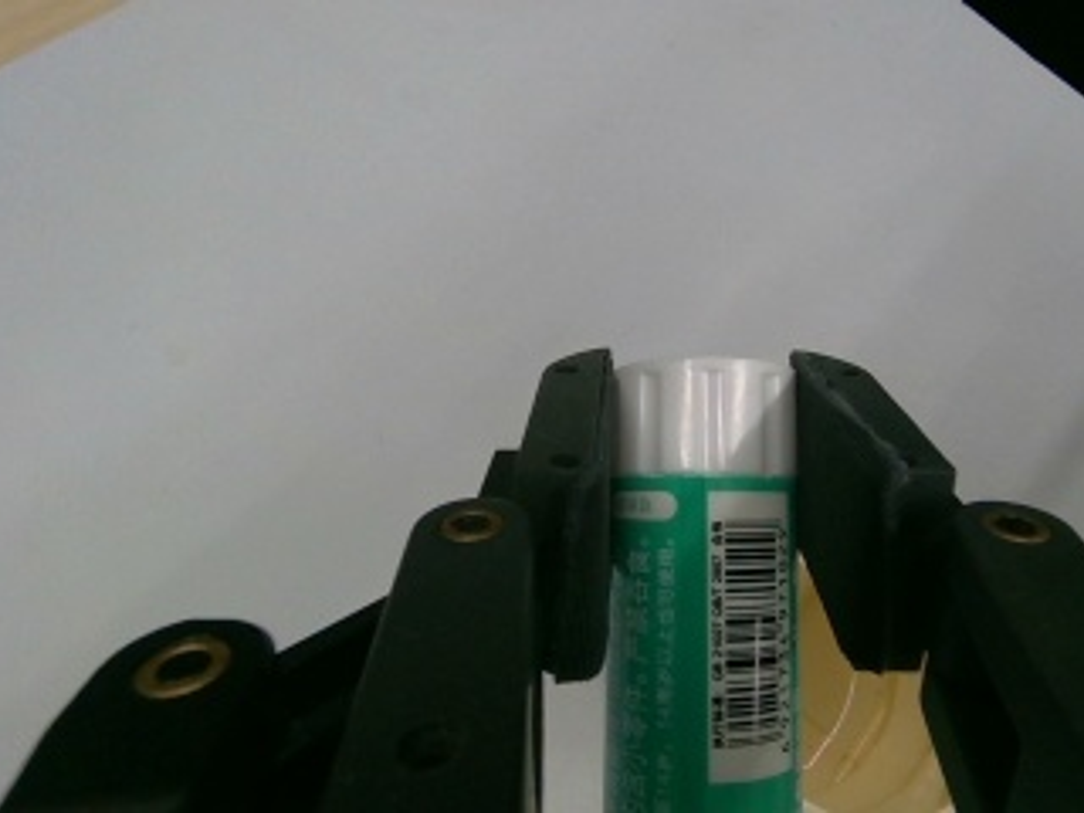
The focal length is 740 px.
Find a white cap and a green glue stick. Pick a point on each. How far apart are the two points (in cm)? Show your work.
White cap: at (706, 408), depth ≈ 8.3 cm
Green glue stick: at (702, 669), depth ≈ 7.4 cm
Gap across the image ≈ 2.6 cm
Depth gap = 8.3 - 7.4 = 0.9 cm
Straight-line distance = √(gap across the image² + depth gap²) = √(2.6² + 0.9²) = 2.8 cm
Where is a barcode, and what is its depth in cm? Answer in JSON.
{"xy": [746, 516], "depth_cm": 8.0}
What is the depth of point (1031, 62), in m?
0.414
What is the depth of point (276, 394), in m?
0.271
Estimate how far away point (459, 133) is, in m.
0.323
